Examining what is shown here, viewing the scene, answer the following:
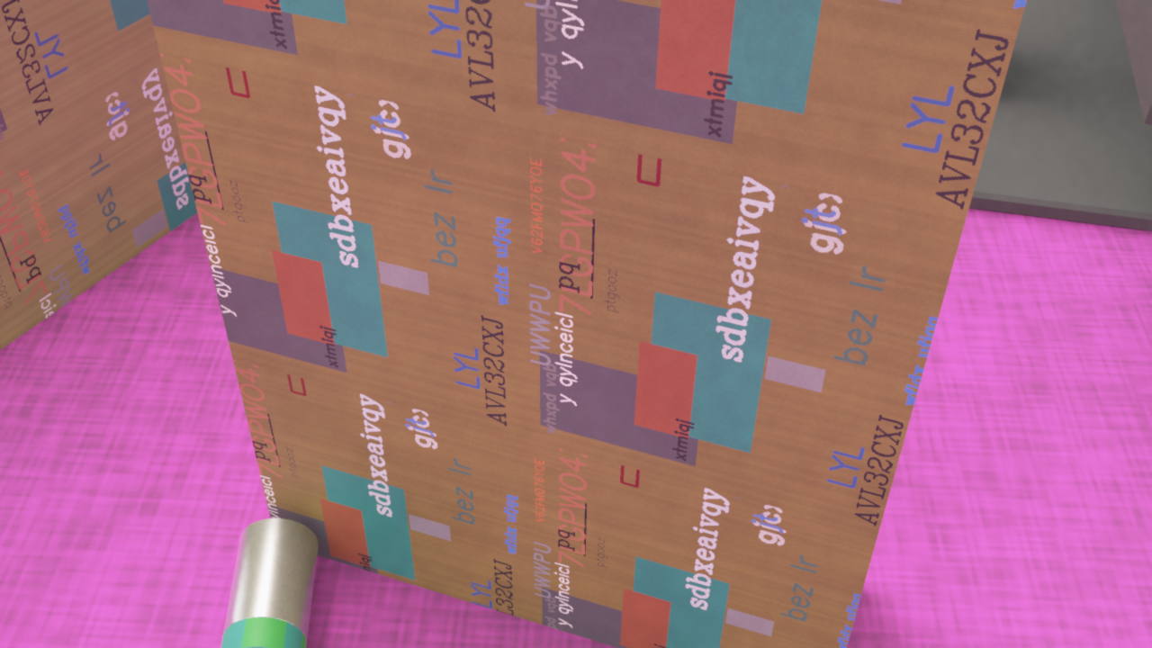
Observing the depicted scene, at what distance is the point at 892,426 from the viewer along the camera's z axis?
30.9cm

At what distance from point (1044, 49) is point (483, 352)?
0.463 m

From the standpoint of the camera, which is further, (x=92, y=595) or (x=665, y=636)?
(x=92, y=595)

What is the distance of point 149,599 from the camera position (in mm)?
425

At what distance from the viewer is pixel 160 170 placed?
1.806ft

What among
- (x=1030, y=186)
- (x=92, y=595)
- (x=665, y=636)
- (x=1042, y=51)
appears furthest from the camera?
(x=1042, y=51)

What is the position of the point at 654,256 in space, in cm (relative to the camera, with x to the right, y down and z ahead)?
(1.9, -1.6, 30.0)

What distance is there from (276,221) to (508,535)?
123 mm

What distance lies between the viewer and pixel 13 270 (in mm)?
503

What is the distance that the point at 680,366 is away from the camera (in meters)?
0.320

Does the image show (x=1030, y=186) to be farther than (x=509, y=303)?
Yes

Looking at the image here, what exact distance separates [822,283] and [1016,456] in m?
0.227

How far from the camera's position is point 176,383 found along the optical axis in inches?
19.70

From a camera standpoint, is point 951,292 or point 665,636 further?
point 951,292

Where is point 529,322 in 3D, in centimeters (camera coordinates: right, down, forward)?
(-1.2, 0.0, 32.8)

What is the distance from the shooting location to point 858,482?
32.6cm

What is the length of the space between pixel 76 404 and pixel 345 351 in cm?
18.4

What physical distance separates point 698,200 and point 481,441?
117 millimetres

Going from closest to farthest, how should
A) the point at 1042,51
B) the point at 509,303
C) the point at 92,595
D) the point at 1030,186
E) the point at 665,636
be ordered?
1. the point at 509,303
2. the point at 665,636
3. the point at 92,595
4. the point at 1030,186
5. the point at 1042,51

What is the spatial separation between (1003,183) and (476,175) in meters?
0.365

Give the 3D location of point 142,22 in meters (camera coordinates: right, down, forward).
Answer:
(-0.175, -0.122, 0.510)

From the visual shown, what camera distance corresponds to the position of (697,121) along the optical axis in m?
0.271

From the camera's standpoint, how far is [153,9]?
303 mm
